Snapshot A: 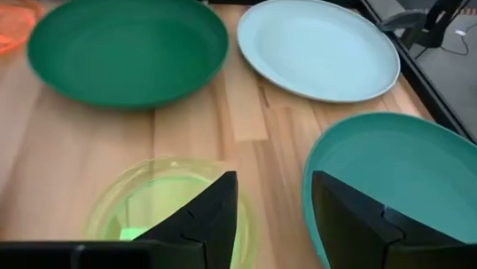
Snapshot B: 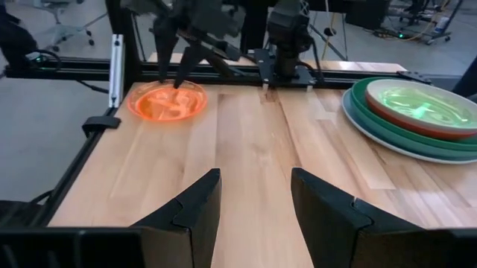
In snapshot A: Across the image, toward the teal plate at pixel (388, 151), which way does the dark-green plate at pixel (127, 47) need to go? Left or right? right
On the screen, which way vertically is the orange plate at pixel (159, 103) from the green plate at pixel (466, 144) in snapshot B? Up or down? up
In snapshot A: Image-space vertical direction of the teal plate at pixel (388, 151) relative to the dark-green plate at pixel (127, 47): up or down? down
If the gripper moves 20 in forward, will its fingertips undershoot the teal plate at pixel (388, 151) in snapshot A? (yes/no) no
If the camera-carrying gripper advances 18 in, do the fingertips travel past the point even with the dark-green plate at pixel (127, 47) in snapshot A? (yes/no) yes
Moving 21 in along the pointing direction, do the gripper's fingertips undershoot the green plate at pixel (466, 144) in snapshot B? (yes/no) no
